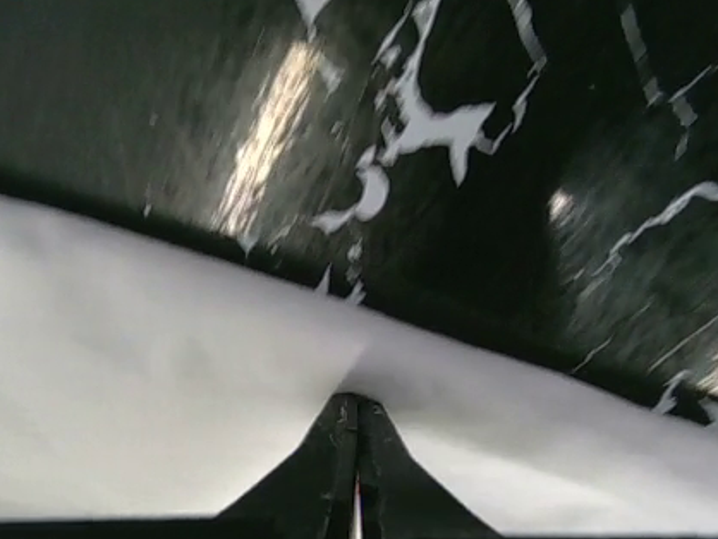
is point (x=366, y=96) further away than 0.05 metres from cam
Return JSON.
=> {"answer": true}
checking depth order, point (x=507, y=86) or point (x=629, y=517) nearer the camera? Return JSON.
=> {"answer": "point (x=507, y=86)"}
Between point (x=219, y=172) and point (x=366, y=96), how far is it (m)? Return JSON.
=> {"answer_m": 0.034}
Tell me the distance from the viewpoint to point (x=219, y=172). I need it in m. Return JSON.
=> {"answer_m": 0.137}
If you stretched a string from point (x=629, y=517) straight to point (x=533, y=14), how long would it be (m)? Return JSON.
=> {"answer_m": 0.110}
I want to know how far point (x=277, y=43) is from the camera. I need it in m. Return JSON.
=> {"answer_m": 0.126}
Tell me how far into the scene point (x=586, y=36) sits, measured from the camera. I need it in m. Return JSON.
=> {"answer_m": 0.117}
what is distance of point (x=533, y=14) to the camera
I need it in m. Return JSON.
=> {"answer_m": 0.117}
